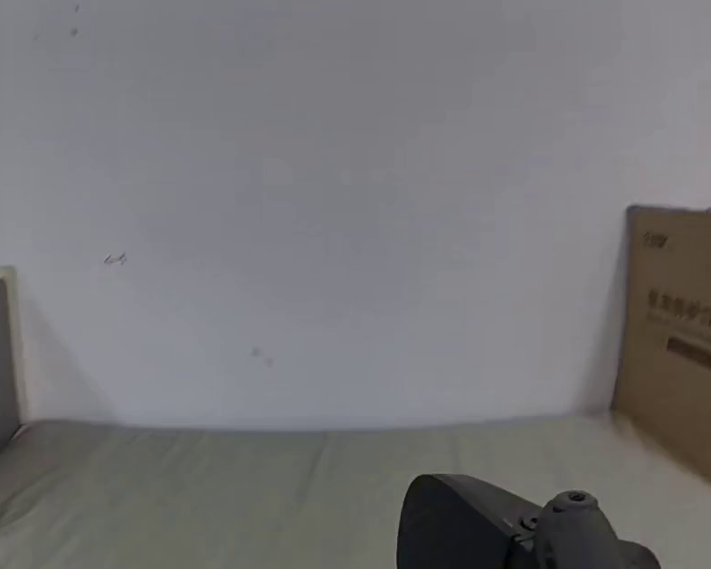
Point (x=127, y=351) is at a depth of 108.8 cm.
Point (x=620, y=380) sits 127.4 cm from the camera.
The photo places point (x=191, y=431) at a depth of 110.1 cm.
Seen from the camera, point (x=365, y=74) lies at a depth of 107.2 cm.
Measured point to point, point (x=365, y=74) and point (x=25, y=135) are 79.7 cm apart.
